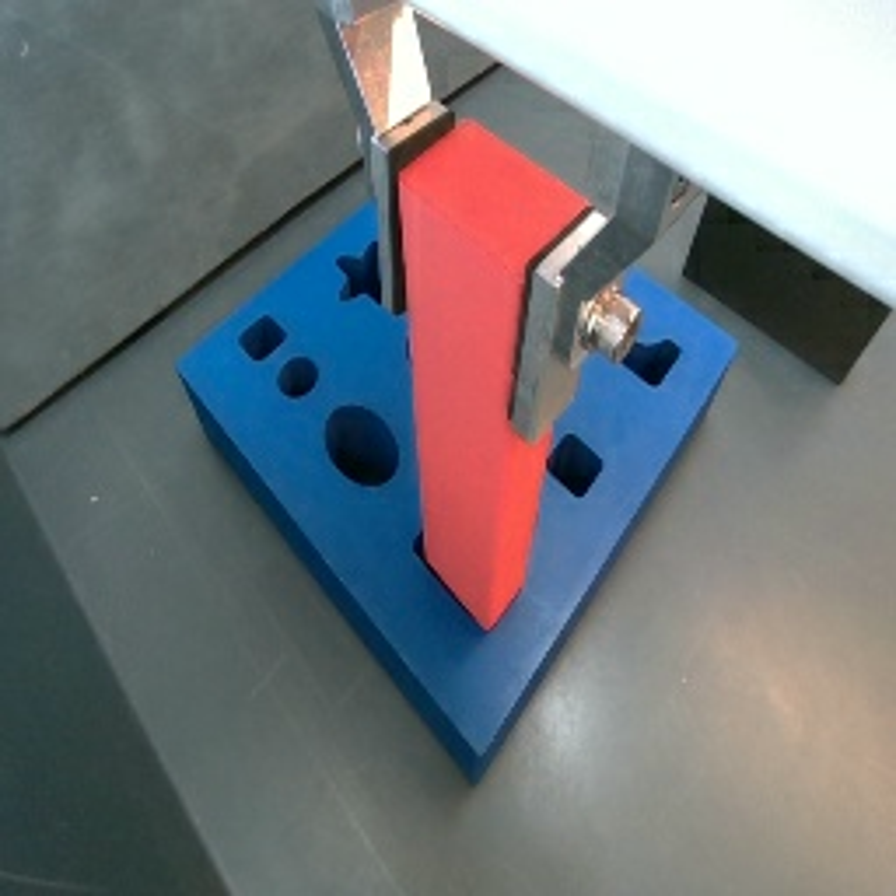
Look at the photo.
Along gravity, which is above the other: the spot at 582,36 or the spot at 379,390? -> spot at 582,36
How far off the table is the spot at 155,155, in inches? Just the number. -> 2.3
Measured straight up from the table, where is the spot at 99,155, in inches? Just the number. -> 2.7
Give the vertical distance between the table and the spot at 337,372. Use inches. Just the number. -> 1.9
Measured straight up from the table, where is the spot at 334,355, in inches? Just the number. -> 2.0
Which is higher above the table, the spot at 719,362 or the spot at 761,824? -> spot at 719,362
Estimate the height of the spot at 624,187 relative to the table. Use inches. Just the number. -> 8.5
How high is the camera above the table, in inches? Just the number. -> 10.8
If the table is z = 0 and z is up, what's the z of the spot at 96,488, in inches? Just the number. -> 0.0
